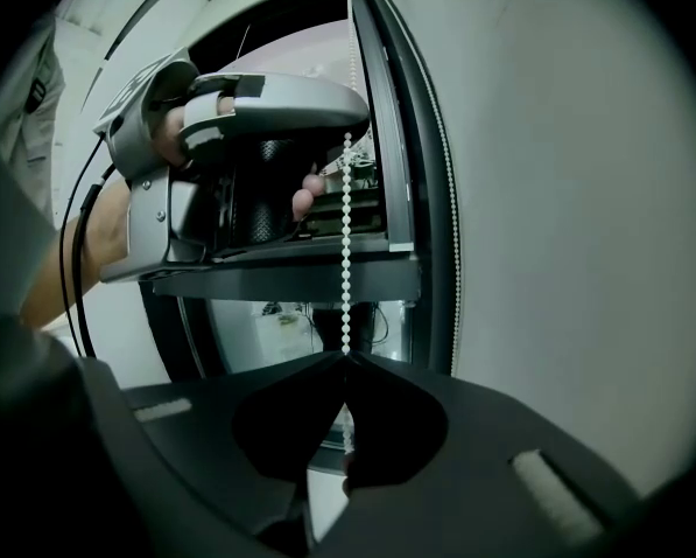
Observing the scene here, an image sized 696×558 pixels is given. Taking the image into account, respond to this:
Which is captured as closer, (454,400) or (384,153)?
(454,400)

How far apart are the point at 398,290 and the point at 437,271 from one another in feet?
0.235

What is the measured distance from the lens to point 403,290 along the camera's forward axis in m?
0.248

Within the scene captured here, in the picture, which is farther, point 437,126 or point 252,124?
point 437,126

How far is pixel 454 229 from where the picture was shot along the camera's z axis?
0.177 m

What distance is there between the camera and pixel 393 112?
190 mm

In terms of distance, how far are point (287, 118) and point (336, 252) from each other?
0.612 feet

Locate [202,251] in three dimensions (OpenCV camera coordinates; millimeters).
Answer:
(-86, -15, 86)

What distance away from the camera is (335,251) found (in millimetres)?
247

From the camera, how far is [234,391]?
0.164 feet

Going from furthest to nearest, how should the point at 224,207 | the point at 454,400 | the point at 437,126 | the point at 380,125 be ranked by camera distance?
the point at 380,125
the point at 437,126
the point at 224,207
the point at 454,400

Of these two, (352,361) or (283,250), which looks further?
(283,250)

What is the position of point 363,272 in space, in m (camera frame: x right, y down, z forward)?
(0.022, -0.009, 0.251)

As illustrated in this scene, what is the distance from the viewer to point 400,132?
20.1cm

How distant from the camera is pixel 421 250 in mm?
225

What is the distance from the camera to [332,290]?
0.865 feet

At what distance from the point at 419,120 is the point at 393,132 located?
4.7cm

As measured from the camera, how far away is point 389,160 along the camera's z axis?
20.8 centimetres

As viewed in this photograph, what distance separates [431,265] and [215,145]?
0.713ft

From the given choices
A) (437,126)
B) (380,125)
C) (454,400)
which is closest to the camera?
(454,400)

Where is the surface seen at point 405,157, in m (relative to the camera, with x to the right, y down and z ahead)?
(0.080, -0.170, 0.209)

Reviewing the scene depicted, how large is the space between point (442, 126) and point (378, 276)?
0.214 metres

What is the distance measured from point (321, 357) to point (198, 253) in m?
0.092
